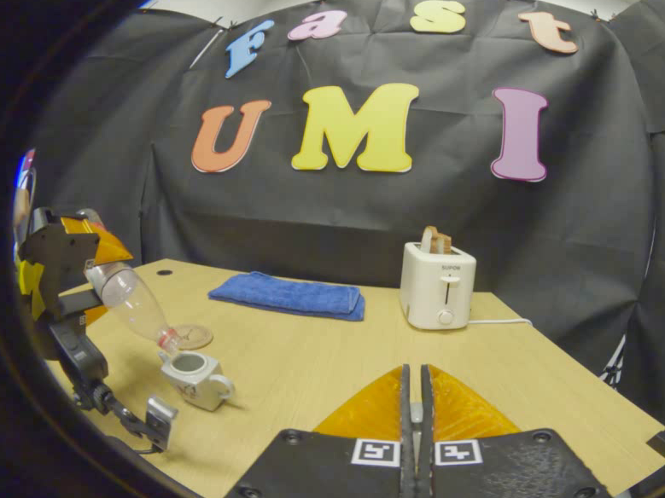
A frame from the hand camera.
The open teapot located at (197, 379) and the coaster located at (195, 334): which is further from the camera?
Probably the coaster.
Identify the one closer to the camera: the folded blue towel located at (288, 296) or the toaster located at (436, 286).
The toaster is the nearer one.
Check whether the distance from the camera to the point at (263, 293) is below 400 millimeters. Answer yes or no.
no
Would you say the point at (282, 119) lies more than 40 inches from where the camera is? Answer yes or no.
no
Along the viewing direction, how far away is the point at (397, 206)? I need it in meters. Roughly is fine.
Close to 0.73 meters.
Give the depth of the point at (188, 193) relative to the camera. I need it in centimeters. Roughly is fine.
The depth is 95 centimeters.
